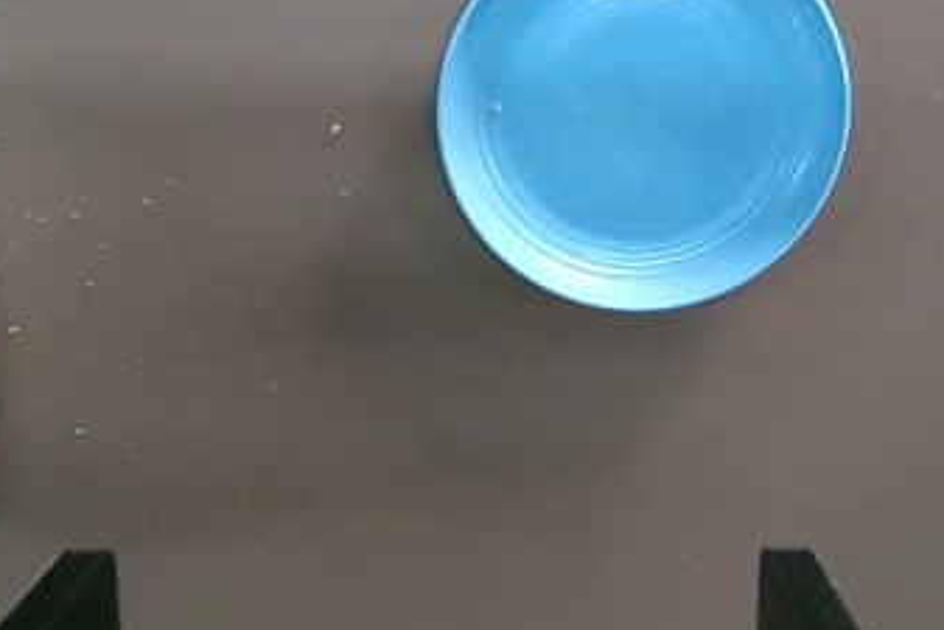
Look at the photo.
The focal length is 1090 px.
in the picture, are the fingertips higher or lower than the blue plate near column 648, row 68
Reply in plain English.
The fingertips are lower in the picture.
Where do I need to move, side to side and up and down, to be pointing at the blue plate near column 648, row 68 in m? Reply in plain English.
In the plane normal to the approach direction, the tool must move to align with the blue plate by 0.077m right and 0.076m up.
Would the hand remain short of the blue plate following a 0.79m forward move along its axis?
nope
